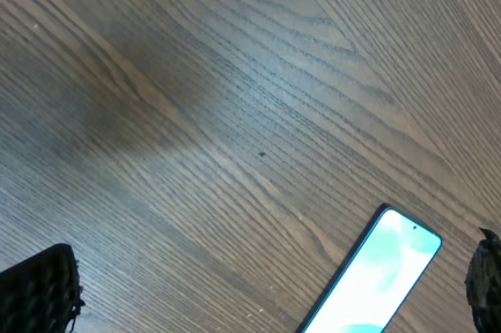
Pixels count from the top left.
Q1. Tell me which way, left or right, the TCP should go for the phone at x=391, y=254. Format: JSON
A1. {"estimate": "right"}

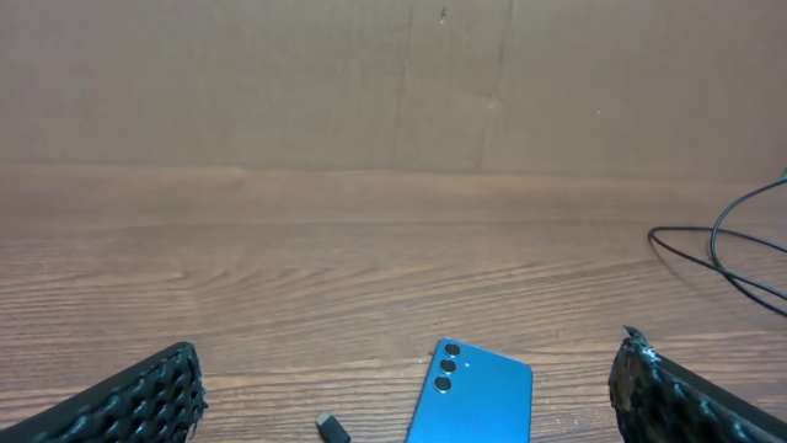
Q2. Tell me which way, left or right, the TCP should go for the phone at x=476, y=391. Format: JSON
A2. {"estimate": "right"}

